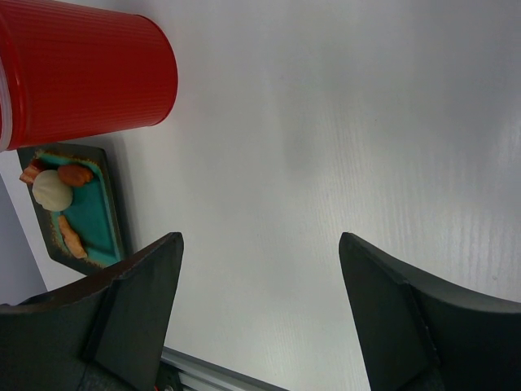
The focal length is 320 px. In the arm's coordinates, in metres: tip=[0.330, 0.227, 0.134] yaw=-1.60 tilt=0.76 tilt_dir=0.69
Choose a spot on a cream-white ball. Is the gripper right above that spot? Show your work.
Cream-white ball: at (53, 195)
Where the gripper would land: (345, 180)
Offset right in the picture ≈ -0.385 m
Offset up in the picture ≈ -0.063 m
Picture right, in the arm's axes = (cos(yaw), sin(yaw)) = (cos(-1.60), sin(-1.60)) = (-0.029, -1.000)
Picture up, in the arm's axes = (-sin(yaw), cos(yaw)) = (1.000, -0.029)
Move = offset right × picture right + offset up × picture up = -0.385 × (-0.029, -1.000) + (-0.063) × (1.000, -0.029) = (-0.052, 0.387) m
New position = tip + move = (0.330, 0.227) + (-0.052, 0.387) = (0.278, 0.614) m
Distance to move = √((-0.052)² + 0.387²) = 0.390 m
Lined up (within 0.02 m)? 0.390 ≥ 0.02, so no
